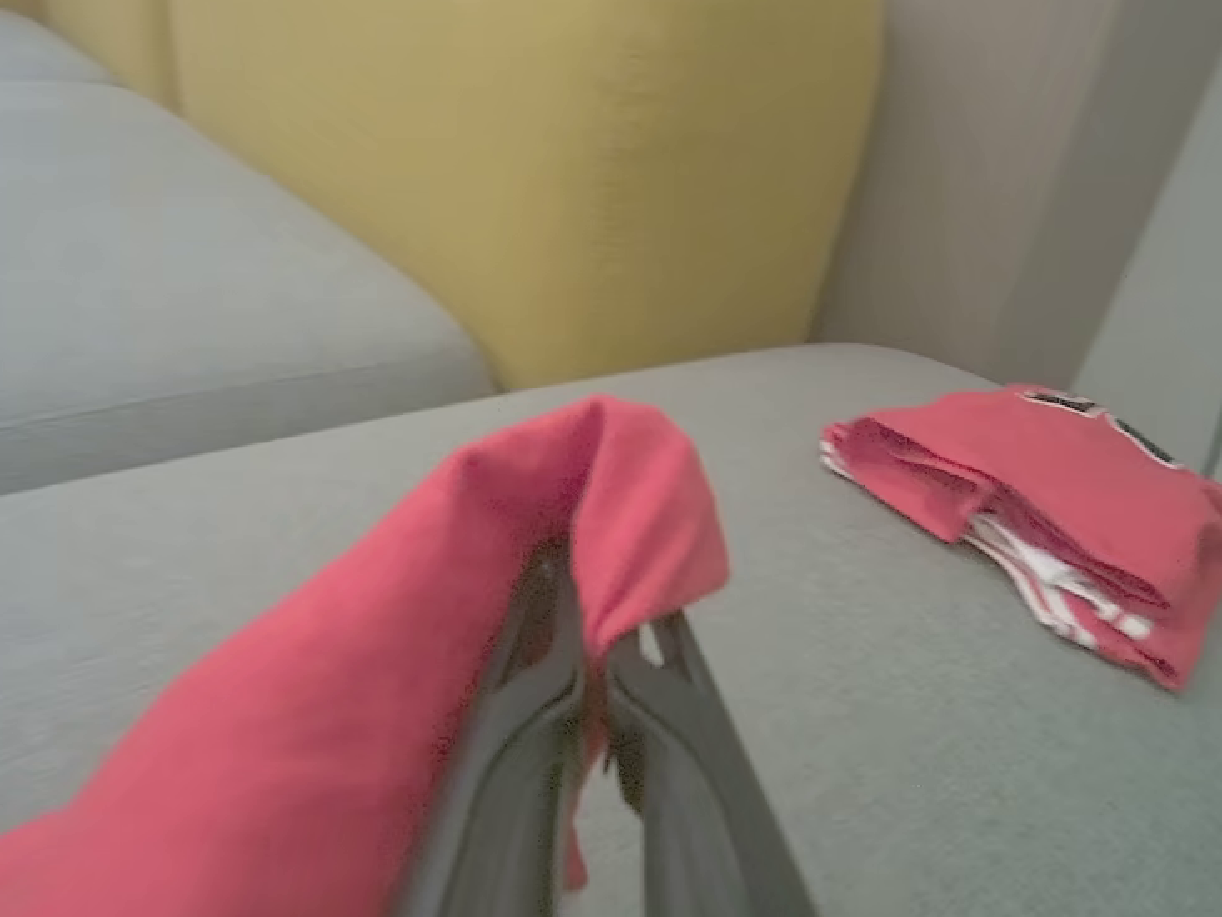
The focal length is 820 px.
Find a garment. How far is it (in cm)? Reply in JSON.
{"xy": [1016, 469], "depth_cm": 37.2}
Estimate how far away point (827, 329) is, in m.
0.82
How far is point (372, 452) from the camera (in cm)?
39.7
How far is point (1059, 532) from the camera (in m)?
0.35
